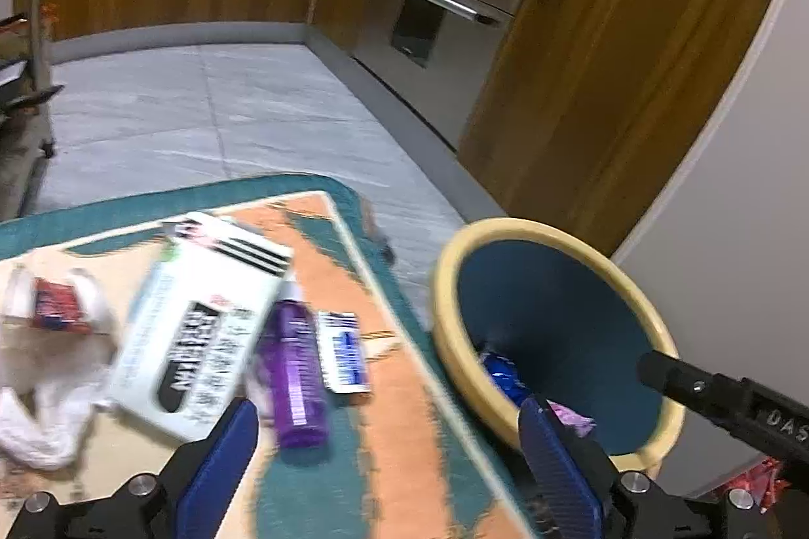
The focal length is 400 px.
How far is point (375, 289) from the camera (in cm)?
30.3
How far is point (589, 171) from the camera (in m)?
0.526
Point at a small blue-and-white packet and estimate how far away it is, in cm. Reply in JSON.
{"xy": [345, 352], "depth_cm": 24.8}
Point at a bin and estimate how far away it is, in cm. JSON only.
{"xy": [533, 236], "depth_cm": 37.8}
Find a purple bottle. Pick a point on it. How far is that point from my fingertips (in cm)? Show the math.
Where the fingertips would meet: pixel (383, 405), depth ≈ 13.1 cm
Purple bottle: pixel (295, 374), depth ≈ 21.6 cm
Ahead = object depth - fingertip depth = 21.6 - 13.1 = 8.5 cm
Right of the fingertips ≈ -4.8 cm
Down from the fingertips ≈ 0.6 cm
Total distance = √(ahead² + right² + down²) = √(8.5² + (-4.8)² + 0.6²) = 9.8 cm
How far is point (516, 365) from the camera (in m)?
0.482
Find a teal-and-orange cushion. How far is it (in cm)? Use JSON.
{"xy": [323, 538], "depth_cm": 18.3}
